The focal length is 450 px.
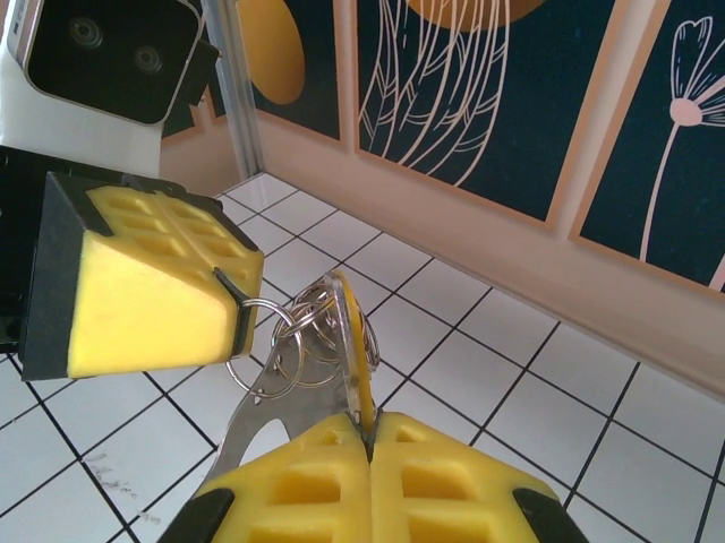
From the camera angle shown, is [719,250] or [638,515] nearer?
[638,515]

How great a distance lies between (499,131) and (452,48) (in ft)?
0.363

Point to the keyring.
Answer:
(301,388)

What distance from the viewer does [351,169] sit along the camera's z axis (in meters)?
0.742

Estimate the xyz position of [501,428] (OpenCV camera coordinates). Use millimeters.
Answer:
(149, 163, 478)

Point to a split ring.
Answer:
(258, 345)

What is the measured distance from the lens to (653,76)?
0.405 meters

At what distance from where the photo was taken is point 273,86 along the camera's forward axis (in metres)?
0.765

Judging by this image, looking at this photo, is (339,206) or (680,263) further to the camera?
(339,206)

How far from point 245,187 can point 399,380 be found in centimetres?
50.4

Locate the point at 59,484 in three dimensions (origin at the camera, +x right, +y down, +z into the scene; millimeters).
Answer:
(-301, 207, 440)

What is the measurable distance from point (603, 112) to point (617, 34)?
0.233 feet

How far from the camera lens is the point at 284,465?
0.070 metres

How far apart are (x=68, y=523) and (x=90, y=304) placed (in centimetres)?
44.1

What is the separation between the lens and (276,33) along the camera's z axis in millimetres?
690

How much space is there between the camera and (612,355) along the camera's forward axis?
54.3 centimetres

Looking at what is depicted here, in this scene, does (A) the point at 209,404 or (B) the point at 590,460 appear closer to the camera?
(B) the point at 590,460

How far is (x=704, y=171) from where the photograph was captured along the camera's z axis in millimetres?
417

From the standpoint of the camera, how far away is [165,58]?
0.148m

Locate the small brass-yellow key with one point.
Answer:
(358,341)
